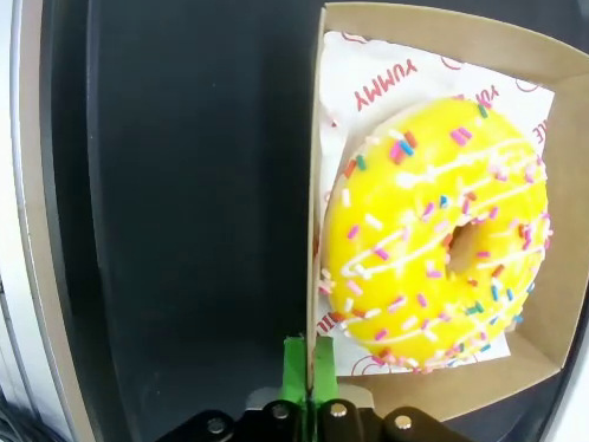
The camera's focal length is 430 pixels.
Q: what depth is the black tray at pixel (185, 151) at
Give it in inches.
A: The camera is 5.6 inches from the black tray at pixel (185, 151).
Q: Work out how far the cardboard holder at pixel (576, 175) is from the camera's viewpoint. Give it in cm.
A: I'd say 15.3 centimetres.
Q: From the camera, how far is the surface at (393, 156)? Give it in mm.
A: That's 113 millimetres.
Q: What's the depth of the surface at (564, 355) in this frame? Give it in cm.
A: Approximately 16.6 centimetres.
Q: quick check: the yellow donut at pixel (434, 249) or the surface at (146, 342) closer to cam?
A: The yellow donut at pixel (434, 249) is the nearer one.
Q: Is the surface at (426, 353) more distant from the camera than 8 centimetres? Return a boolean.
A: True
